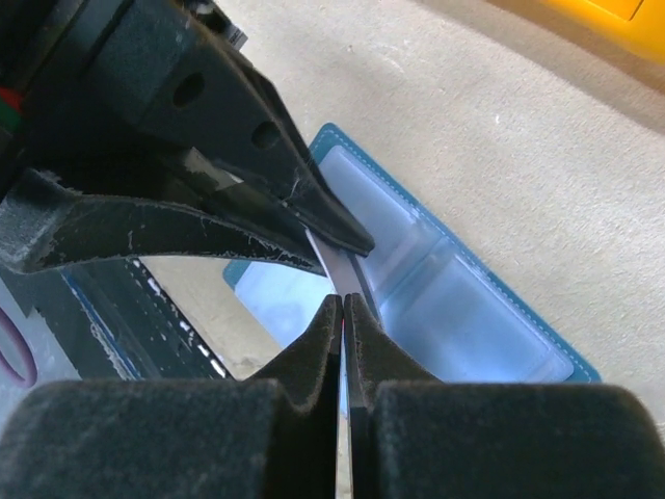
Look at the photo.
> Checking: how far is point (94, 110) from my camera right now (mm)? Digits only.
93
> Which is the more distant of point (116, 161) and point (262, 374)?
point (116, 161)
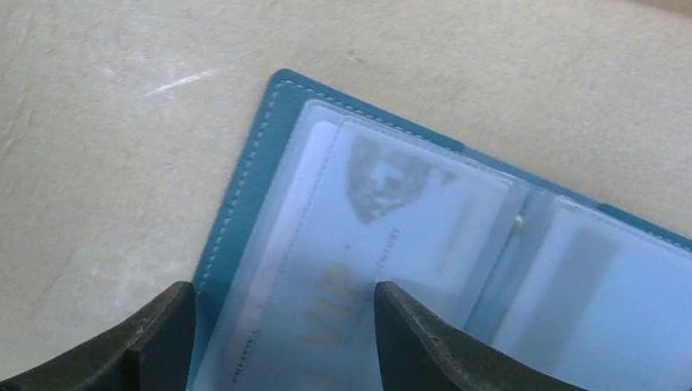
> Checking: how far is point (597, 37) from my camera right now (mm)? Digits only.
158
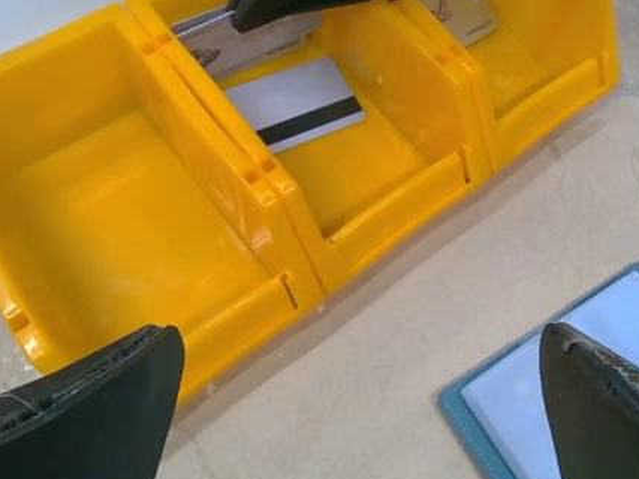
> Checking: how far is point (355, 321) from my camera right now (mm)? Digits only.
355
